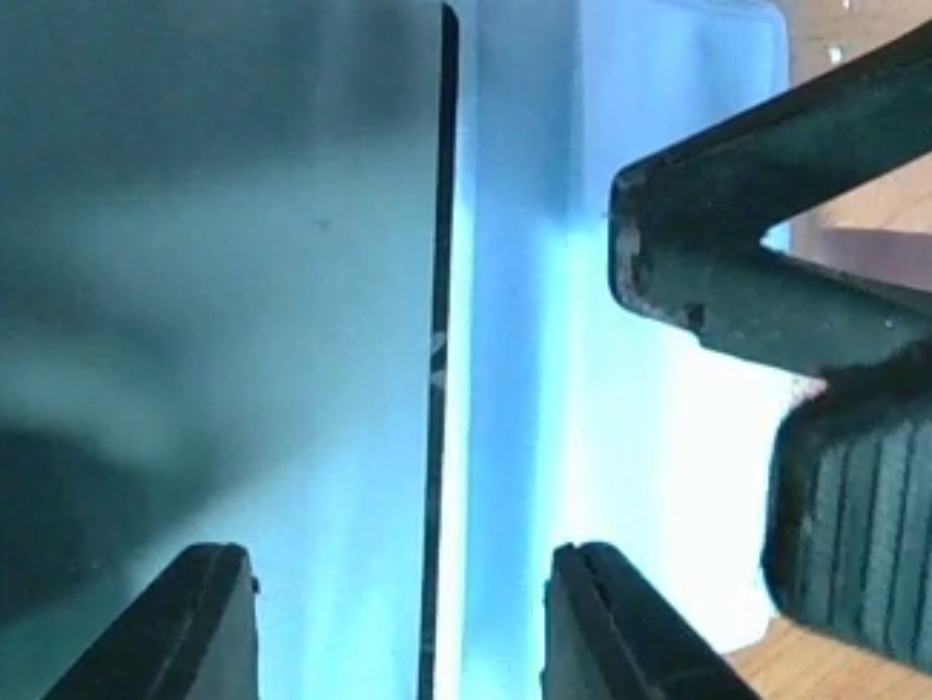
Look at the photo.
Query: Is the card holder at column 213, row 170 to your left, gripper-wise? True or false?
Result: True
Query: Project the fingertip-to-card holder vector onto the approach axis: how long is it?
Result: 0.027 m
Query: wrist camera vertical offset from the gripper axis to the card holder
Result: Up: 0.030 m
